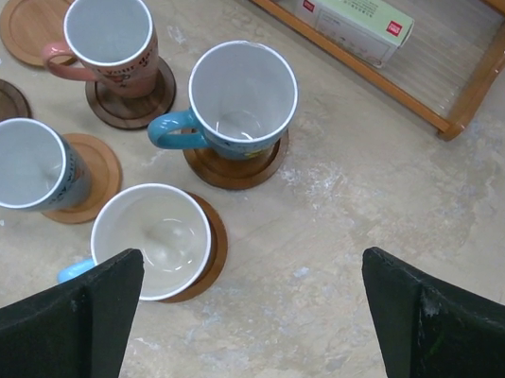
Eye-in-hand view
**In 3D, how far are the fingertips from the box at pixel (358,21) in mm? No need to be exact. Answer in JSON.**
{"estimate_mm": 305}

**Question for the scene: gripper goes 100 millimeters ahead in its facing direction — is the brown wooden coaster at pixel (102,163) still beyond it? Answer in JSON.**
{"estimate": true}

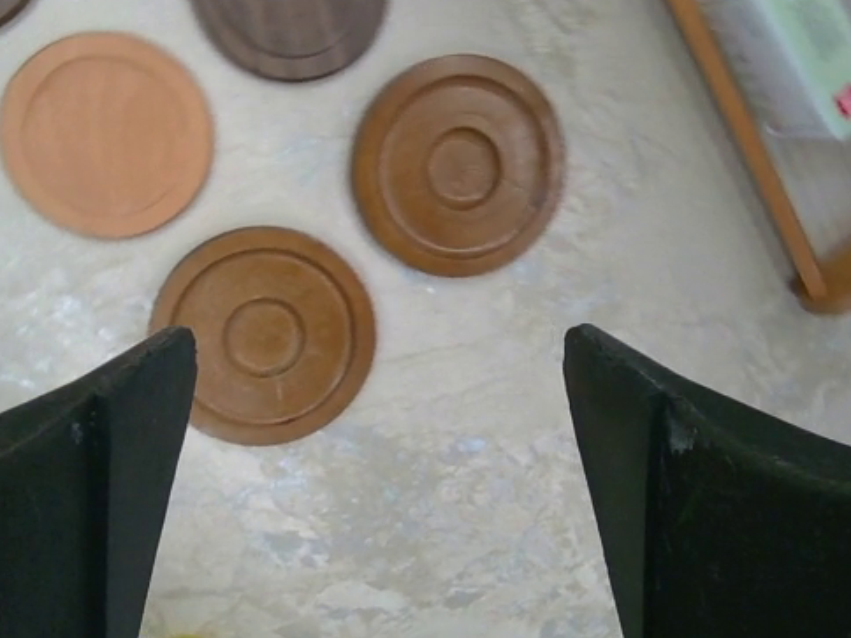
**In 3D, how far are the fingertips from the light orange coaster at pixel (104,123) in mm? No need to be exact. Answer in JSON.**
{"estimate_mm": 212}

